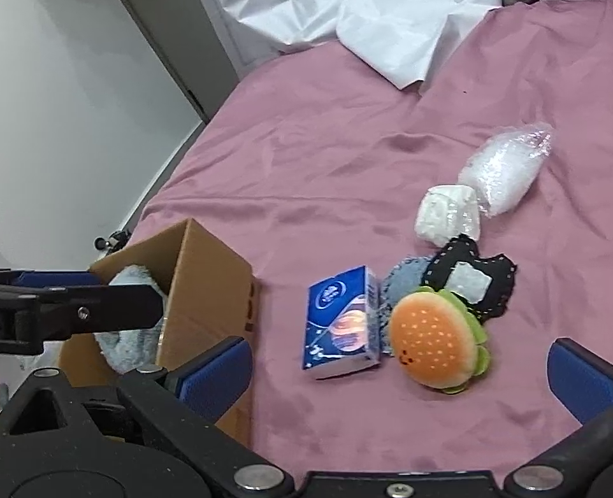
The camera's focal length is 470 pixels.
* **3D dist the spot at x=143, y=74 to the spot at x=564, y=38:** 158.1 cm
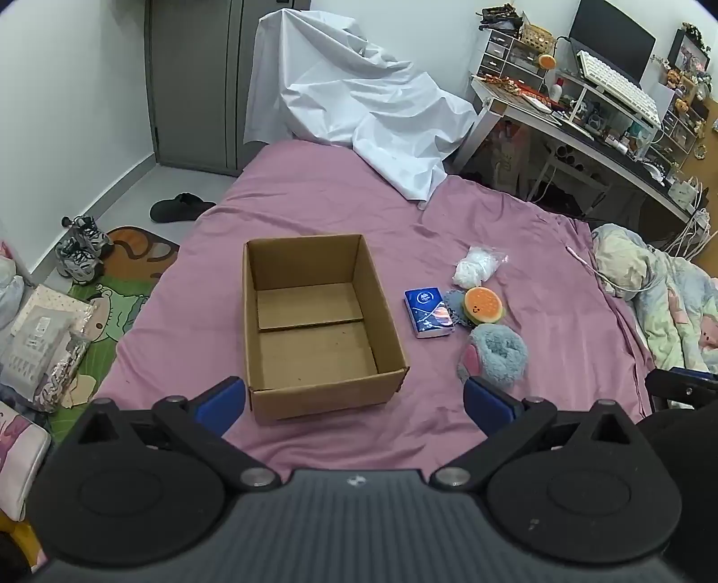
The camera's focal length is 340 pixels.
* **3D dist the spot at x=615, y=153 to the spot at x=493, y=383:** 92.5 cm
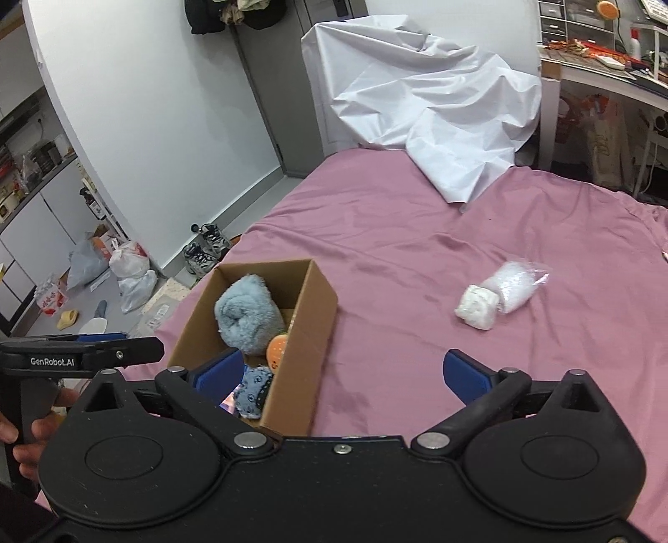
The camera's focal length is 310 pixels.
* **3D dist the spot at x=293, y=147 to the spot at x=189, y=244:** 78.1 cm
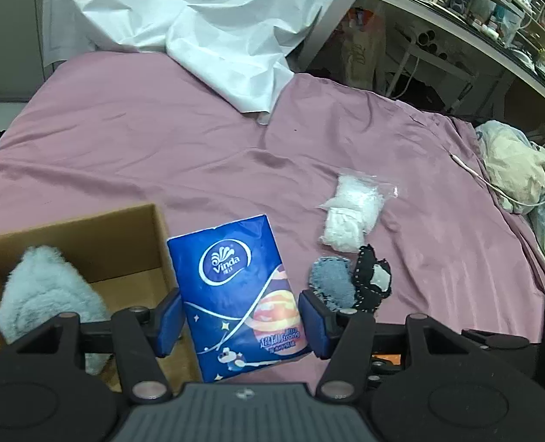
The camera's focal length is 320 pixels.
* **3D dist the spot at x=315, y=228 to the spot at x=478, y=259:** 26.7 cm
